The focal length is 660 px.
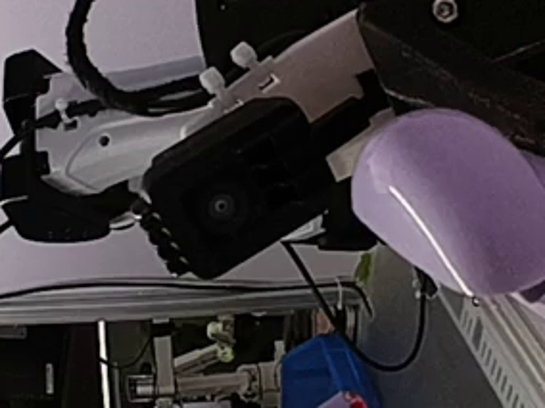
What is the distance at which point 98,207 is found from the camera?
0.388 meters

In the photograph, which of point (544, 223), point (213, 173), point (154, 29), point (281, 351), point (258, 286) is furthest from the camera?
point (281, 351)

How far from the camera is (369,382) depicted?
0.876 m

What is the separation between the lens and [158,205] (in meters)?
0.171

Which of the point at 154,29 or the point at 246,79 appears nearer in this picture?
the point at 246,79

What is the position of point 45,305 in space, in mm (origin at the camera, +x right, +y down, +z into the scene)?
(-317, 142, 868)

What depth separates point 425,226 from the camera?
3.39 inches

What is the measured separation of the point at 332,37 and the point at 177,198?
65 millimetres

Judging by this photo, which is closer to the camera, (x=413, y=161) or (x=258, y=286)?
(x=413, y=161)

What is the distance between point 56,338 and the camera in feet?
3.364

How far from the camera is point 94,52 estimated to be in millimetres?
733

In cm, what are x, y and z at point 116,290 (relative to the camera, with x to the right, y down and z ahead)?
(-21.7, 12.0, 88.5)

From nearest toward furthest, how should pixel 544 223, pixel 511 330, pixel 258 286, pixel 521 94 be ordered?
pixel 544 223 < pixel 521 94 < pixel 511 330 < pixel 258 286

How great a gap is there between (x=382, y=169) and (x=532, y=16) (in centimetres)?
7.7

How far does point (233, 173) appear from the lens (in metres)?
0.175

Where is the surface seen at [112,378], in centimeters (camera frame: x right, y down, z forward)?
(-25.5, 27.9, 100.0)

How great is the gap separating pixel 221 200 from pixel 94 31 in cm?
61.2

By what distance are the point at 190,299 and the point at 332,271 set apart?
203 millimetres

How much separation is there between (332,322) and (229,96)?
0.868 m

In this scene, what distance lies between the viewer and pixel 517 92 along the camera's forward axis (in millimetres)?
111

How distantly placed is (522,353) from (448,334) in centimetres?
15.5

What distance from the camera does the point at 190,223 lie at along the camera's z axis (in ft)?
0.574

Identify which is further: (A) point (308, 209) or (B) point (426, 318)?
(B) point (426, 318)
